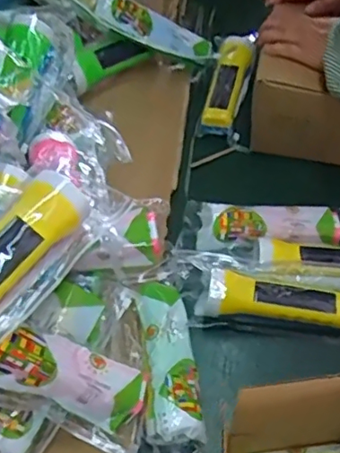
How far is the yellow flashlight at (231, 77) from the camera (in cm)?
79.8
